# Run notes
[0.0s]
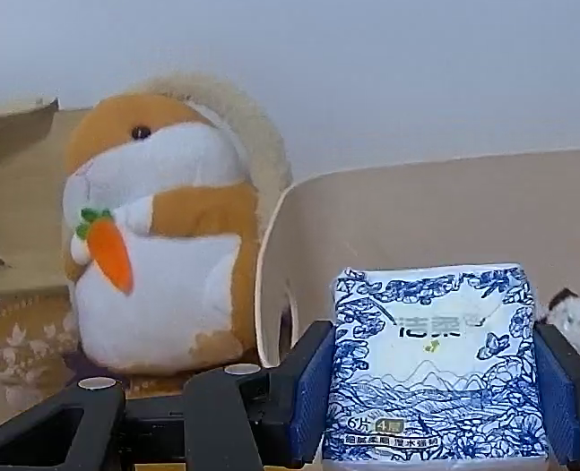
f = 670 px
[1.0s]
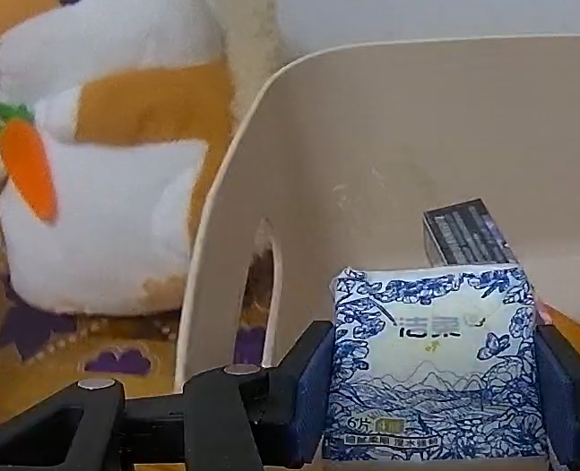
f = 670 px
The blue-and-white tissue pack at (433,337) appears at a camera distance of 140 mm.
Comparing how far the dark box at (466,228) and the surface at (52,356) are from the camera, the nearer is the dark box at (466,228).
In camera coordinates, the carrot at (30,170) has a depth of 254 mm.
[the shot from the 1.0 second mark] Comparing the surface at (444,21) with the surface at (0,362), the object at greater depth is the surface at (444,21).
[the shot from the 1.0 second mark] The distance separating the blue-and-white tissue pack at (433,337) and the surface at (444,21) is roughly 284 mm.
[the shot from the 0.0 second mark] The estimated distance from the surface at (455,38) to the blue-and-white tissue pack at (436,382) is 393 mm.
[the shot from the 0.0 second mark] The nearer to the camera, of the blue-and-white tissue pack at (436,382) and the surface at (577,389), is the surface at (577,389).
